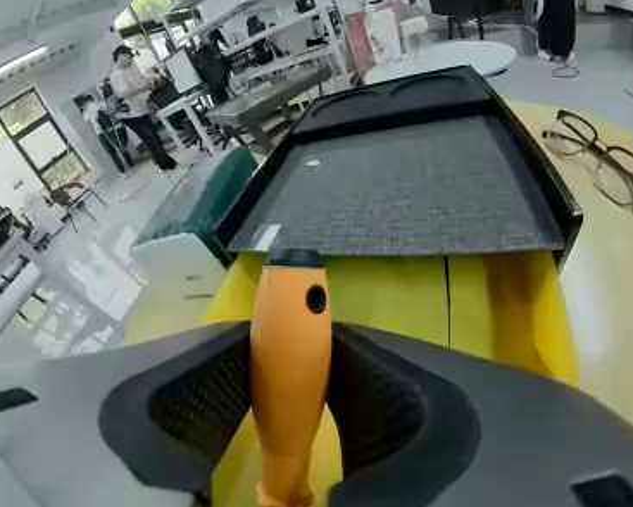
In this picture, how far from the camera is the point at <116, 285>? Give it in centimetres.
approx. 187.5 cm
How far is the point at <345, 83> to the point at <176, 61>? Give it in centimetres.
approx. 180.5 cm
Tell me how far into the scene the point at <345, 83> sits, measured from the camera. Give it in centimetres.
approx. 242.4 cm
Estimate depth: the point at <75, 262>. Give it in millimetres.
approx. 2479 mm
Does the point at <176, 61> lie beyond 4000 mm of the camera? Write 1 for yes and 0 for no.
0
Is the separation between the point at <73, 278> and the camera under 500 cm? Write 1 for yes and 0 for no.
1
